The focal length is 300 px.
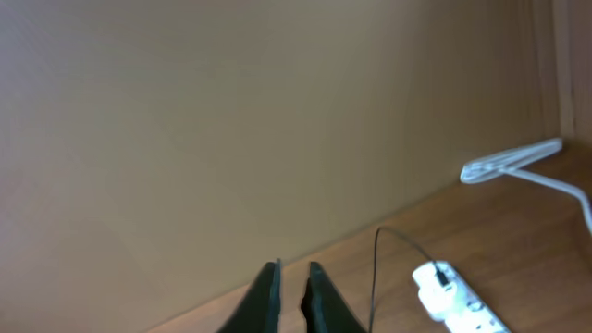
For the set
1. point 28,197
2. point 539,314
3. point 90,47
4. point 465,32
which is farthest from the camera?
point 28,197

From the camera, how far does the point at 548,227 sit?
0.527 metres

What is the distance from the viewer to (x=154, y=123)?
1.891ft

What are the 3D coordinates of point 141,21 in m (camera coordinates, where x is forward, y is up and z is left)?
(0.499, 0.241, 0.255)

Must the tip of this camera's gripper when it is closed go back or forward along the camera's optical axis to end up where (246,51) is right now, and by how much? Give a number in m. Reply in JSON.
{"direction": "forward", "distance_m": 0.444}

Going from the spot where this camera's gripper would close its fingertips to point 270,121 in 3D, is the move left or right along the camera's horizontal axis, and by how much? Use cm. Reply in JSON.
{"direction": "left", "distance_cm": 4.5}

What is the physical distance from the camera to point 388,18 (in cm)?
54.3

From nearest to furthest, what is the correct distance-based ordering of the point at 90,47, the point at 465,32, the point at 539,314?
the point at 539,314, the point at 90,47, the point at 465,32

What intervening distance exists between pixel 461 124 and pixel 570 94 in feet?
0.670

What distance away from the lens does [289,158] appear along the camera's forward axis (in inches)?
25.29

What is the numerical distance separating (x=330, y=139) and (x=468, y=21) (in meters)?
0.339

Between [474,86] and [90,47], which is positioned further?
[474,86]

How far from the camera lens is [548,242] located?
0.507 metres

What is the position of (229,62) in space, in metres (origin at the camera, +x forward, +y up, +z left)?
(0.544, 0.187, 0.115)

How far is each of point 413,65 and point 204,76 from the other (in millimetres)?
400

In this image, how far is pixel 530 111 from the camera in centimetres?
65.5

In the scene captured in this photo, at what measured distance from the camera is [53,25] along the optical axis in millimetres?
487

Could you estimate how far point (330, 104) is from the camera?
23.69 inches

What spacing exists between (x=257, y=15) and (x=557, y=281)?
641 mm

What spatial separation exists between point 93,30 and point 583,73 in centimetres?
87.2

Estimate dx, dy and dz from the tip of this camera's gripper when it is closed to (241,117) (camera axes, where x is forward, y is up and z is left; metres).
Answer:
(0.497, 0.129, 0.101)

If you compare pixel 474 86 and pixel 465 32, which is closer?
pixel 465 32

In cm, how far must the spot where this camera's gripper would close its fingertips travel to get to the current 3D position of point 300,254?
69.6

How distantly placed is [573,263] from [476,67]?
0.382 m

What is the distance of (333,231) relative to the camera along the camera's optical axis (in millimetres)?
743

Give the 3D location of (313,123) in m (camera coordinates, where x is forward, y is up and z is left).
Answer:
(0.614, 0.086, -0.041)

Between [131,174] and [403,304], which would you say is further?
[131,174]
